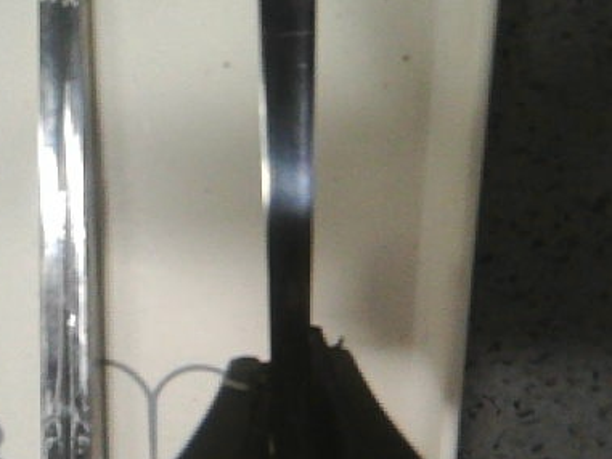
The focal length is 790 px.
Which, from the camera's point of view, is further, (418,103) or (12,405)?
(12,405)

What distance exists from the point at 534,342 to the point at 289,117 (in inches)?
3.72

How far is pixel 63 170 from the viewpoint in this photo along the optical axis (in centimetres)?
15.5

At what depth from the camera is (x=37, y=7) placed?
0.146m

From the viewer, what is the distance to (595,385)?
0.519 feet

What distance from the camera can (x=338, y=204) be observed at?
15.1 cm

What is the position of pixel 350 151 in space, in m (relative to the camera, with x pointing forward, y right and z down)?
(0.148, 0.008, -0.015)

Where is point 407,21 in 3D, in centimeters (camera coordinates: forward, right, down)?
(14.0, 1.8, -3.7)

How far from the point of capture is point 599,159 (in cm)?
14.5

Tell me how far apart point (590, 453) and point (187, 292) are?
87 mm

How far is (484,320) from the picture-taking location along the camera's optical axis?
0.156 m

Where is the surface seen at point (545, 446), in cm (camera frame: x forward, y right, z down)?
(16.3, 4.8, 4.4)

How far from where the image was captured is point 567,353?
0.515ft

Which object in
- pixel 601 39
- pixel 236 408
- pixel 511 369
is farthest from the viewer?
pixel 511 369

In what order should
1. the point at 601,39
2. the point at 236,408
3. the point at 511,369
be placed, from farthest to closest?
the point at 511,369 > the point at 601,39 > the point at 236,408

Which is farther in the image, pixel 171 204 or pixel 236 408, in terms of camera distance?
pixel 171 204

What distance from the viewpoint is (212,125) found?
14.9 centimetres

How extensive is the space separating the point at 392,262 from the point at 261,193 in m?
0.029

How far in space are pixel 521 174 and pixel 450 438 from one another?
5.6cm

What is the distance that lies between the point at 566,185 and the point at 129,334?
0.091m

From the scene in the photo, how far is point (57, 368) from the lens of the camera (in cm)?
16.9

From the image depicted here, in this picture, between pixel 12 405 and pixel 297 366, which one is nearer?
pixel 297 366

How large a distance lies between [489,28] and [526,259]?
44 millimetres
